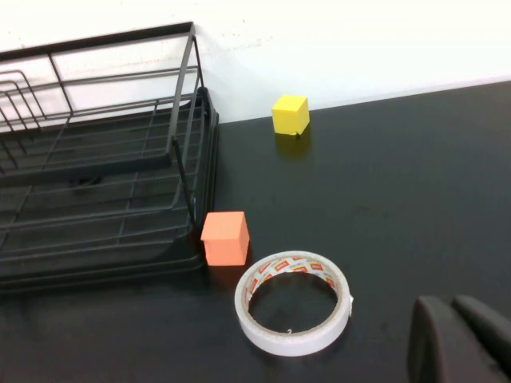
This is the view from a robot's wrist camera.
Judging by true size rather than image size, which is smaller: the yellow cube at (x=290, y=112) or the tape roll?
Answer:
yellow cube
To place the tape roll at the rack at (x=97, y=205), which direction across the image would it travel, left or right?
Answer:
left
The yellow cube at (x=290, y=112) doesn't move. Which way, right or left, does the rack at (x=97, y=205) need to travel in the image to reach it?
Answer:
right
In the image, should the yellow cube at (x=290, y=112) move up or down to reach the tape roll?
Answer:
down
